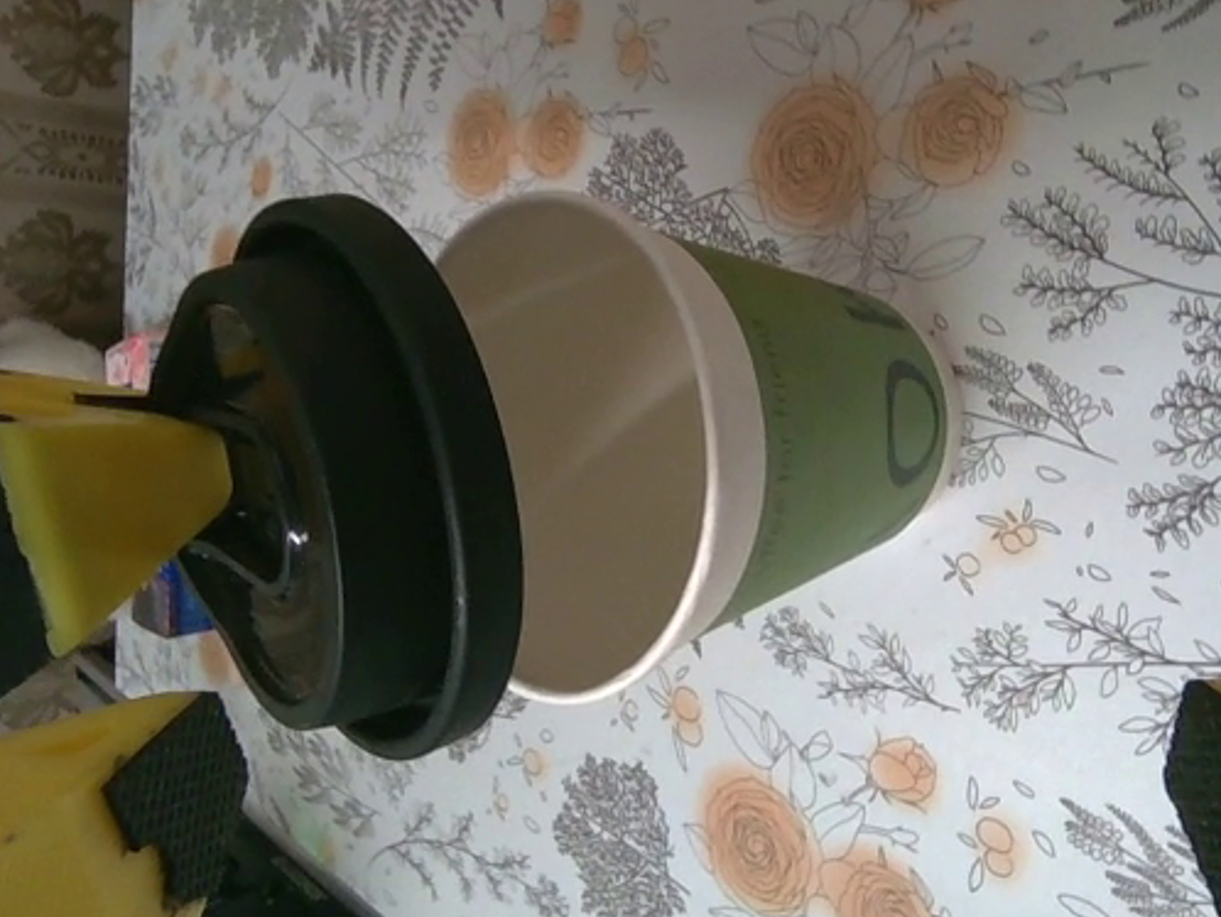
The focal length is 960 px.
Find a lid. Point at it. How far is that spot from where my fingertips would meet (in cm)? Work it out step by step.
Where the fingertips would meet: at (708, 729), depth ≈ 9.3 cm
Lid: at (359, 574), depth ≈ 12.0 cm
Forward = object depth − fingertip depth = 12.0 − 9.3 = 2.7 cm
Right of the fingertips ≈ -4.4 cm
Down from the fingertips ≈ -0.9 cm
Distance = √(forward² + right² + down²) = √(2.7² + (-4.4)² + (-0.9)²) = 5.2 cm
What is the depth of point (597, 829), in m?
0.32
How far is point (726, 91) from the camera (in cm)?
27.9
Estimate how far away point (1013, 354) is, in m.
0.22
